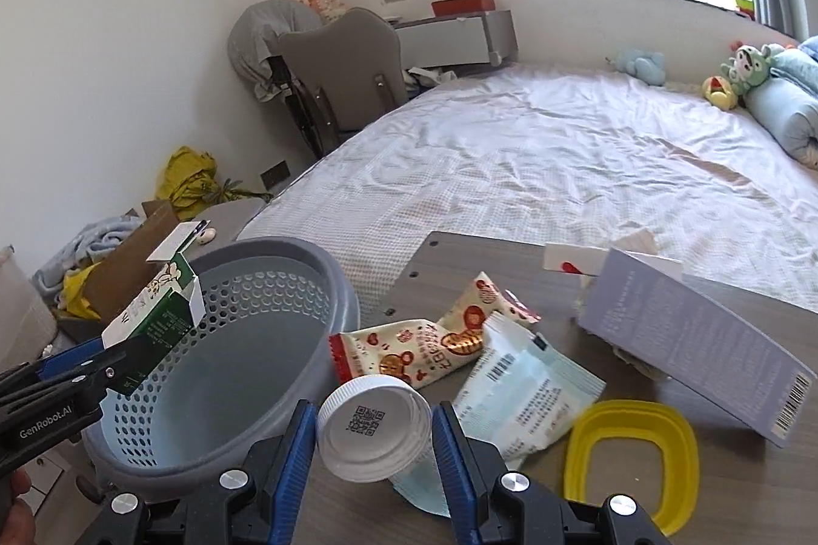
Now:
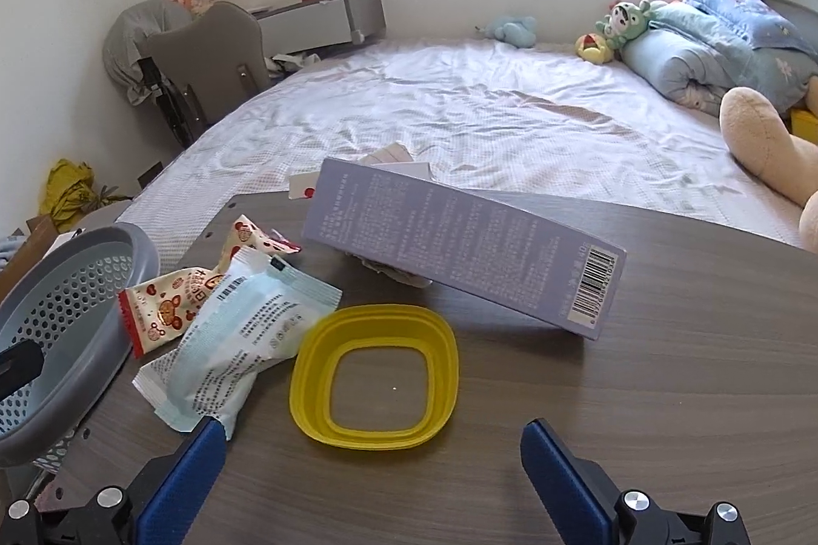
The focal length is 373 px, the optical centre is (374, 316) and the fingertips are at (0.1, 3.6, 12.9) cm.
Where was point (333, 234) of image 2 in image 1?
[614, 329]
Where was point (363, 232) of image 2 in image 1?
[643, 333]
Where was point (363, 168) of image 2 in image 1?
[647, 267]
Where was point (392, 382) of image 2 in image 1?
[634, 472]
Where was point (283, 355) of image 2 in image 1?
[552, 443]
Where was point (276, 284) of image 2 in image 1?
[540, 366]
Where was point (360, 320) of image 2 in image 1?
[615, 412]
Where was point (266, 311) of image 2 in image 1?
[541, 398]
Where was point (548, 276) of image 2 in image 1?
[768, 395]
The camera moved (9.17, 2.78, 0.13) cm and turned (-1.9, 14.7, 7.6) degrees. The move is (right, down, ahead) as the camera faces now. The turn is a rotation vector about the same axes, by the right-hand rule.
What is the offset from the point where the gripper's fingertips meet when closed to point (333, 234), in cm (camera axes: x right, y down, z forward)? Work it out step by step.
In image 1: (614, 329)
Lens distortion: too large to triangulate
Depth by eye: about 17.5 cm
Right of the camera: about -2.0 cm
Down from the camera: about -4.0 cm
Offset = (right, down, depth) - fingertips = (-2.0, -4.0, 17.5) - (0.1, 3.6, 12.9) = (-2.1, -7.6, 4.6) cm
Between the fingers? no
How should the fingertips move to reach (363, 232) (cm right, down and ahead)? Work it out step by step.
In image 1: (643, 333)
Lens distortion: too large to triangulate
Depth by eye: about 17.0 cm
Right of the camera = (x - centre x) * depth / focal length = (363 - 374) * 17.0 / 373 = -0.5 cm
Down from the camera = (y - centre y) * depth / focal length = (232 - 316) * 17.0 / 373 = -3.8 cm
Offset = (right, down, depth) - fingertips = (-0.5, -3.8, 17.0) - (0.1, 3.6, 12.9) = (-0.6, -7.4, 4.1) cm
Between the fingers? no
